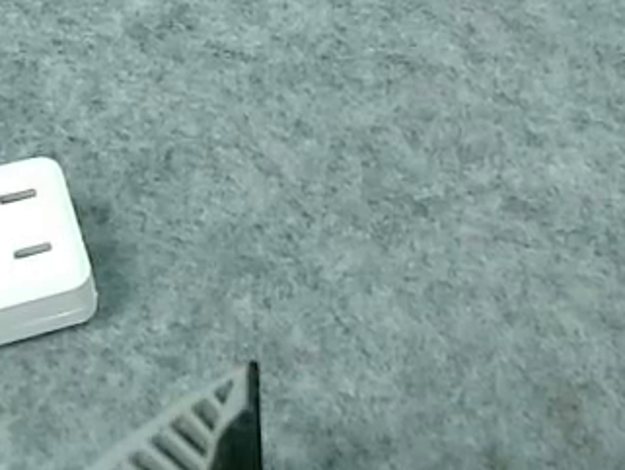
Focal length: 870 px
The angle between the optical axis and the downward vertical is 32°.
